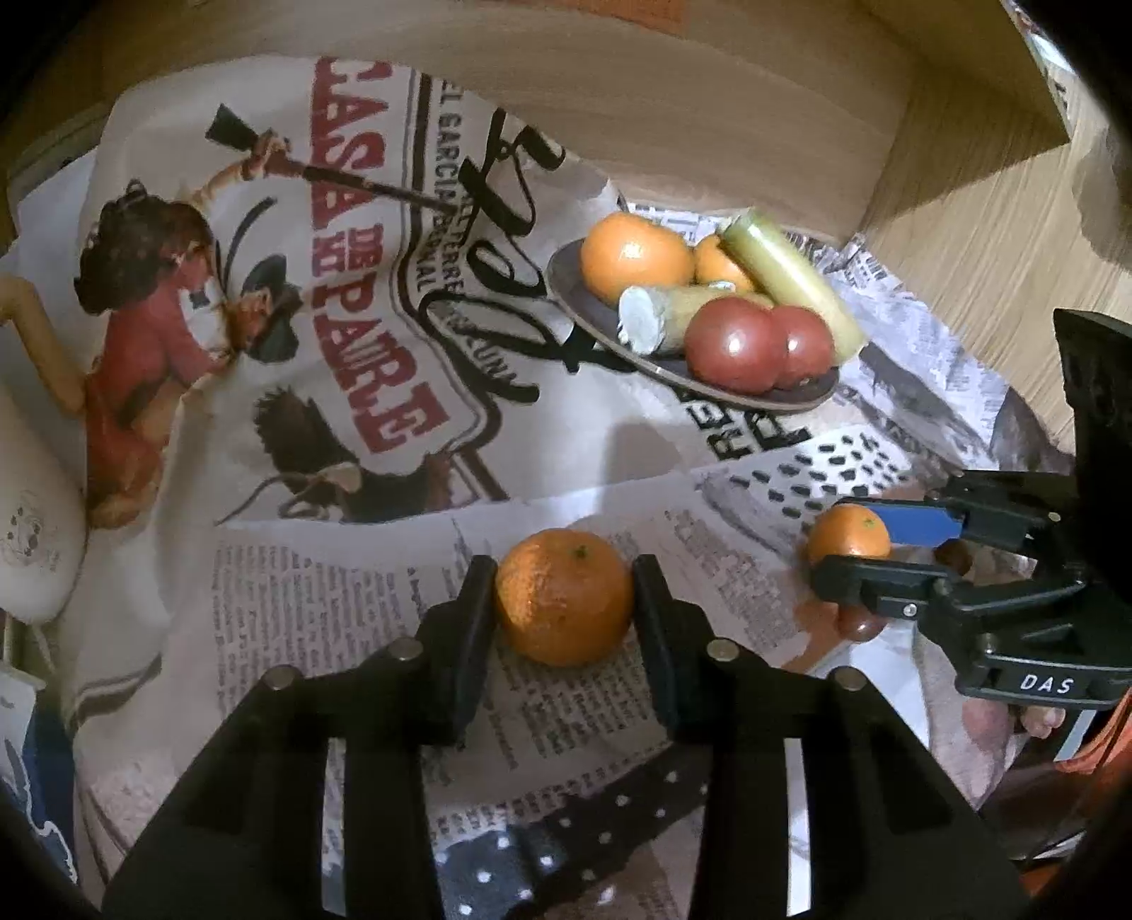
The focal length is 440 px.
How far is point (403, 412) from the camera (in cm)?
17.6
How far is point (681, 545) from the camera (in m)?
0.157
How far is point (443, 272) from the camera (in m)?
0.236
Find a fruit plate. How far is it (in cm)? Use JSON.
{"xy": [584, 308], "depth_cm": 22.2}
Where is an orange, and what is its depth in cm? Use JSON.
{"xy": [564, 586], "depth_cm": 9.8}
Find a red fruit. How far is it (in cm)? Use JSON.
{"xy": [733, 343], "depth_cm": 16.9}
